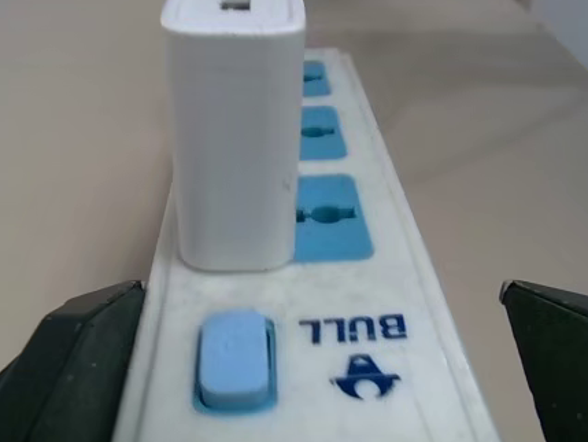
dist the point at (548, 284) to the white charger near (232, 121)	10.9 centimeters
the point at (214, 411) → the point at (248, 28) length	5.8 centimeters
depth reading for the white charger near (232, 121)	8.9 centimeters
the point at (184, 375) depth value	8.3 centimeters
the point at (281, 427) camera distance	7.7 centimeters
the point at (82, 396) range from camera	7.2 centimeters
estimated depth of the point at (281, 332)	9.2 centimeters
